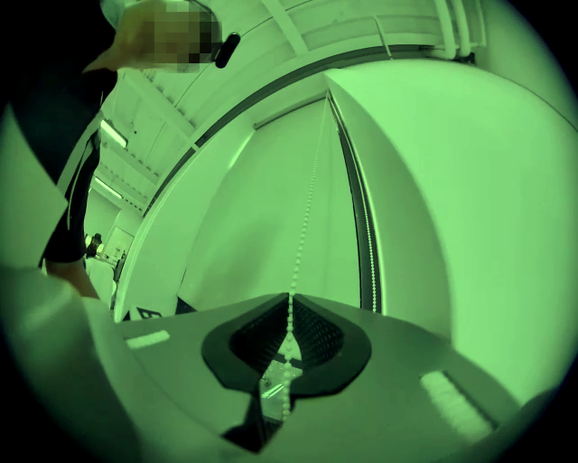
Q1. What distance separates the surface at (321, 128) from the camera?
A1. Approximately 59.4 centimeters.

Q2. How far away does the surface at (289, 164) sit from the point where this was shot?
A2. Roughly 55.9 centimeters from the viewpoint.

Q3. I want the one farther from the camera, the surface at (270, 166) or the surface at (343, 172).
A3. I'd go with the surface at (270, 166).

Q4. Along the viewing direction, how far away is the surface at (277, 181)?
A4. Roughly 54.0 centimeters from the viewpoint.

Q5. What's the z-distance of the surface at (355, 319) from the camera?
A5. Roughly 6.2 centimeters.

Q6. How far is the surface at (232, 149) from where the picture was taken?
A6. Roughly 86.2 centimeters from the viewpoint.

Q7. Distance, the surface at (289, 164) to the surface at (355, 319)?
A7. I get 59.9 centimeters.

